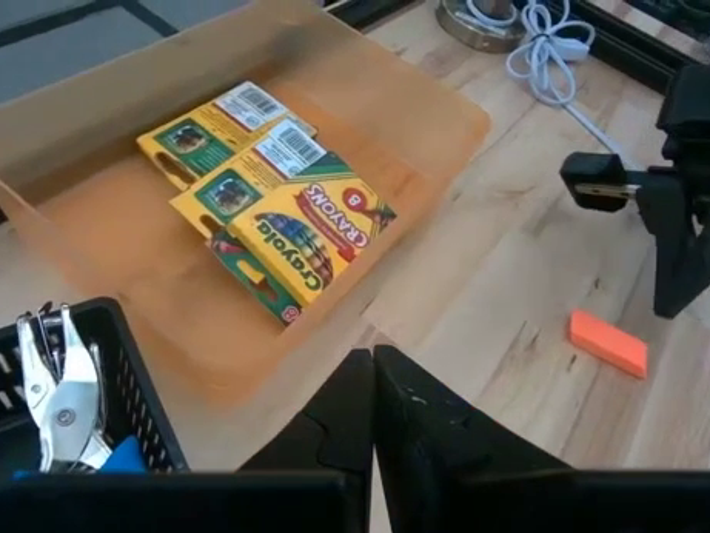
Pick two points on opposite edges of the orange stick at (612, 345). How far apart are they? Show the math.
Real size ≈ 5.2 cm
Endpoints: (570, 323), (645, 362)
Size in pixels = √((645 − 570)² + (362 − 323)²) = 85 px
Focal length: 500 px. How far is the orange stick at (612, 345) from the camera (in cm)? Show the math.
Depth = focal length × real size ÷ size in pixels = 500 × 5.2 ÷ 85 = 30.6 cm
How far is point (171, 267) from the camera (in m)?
0.293
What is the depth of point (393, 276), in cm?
32.3
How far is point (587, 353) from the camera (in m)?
0.319
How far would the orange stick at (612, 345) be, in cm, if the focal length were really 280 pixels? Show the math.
Depth = focal length × real size ÷ size in pixels = 280 × 5.2 ÷ 85 = 17.1 cm
